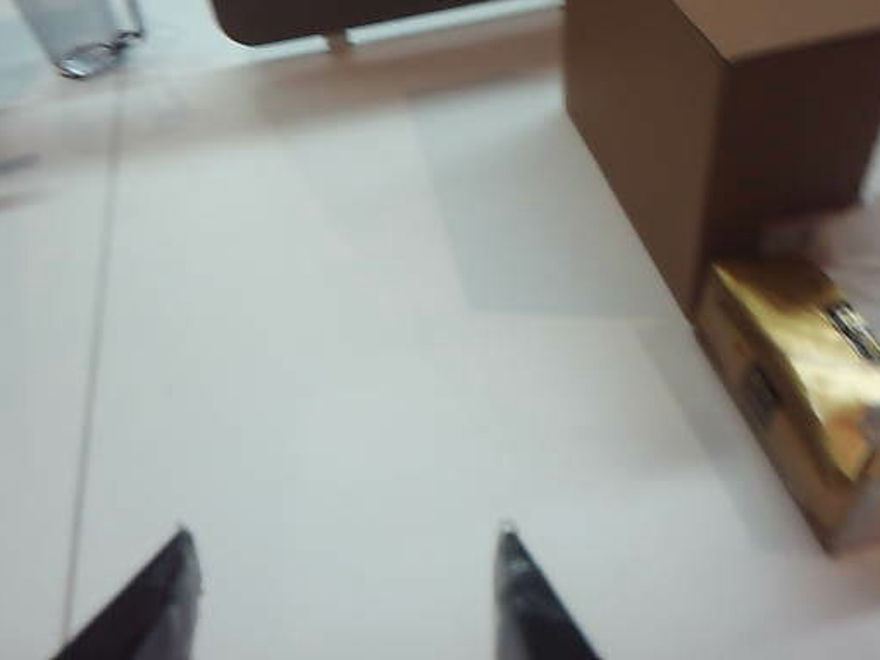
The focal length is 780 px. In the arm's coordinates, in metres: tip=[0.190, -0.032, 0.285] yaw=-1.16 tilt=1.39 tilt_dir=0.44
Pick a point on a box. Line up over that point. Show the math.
Box: at (717, 57)
Spot straight below the gripper: below the image
Gap right in the image ≈ 0.128 m
Gap up in the image ≈ 0.280 m
Image right, in the arm's axes = (cos(yaw), sin(yaw)) = (cos(-1.16), sin(-1.16)) = (0.399, -0.917)
Image up, in the arm's axes = (-sin(yaw), cos(yaw)) = (0.917, 0.399)
Move = gap right * image right + gap up * image up = 0.128 * (0.399, -0.917) + 0.280 * (0.917, 0.399) = (0.308, -0.006) m
Target = tip + move = (0.190, -0.032) + (0.308, -0.006) = (0.498, -0.038) m
Length of the move = sqrt(0.308^2 + (-0.006)^2) = 0.308 m
Lined up to begin with (within 0.02 m)? 0.308 >= 0.02, so no
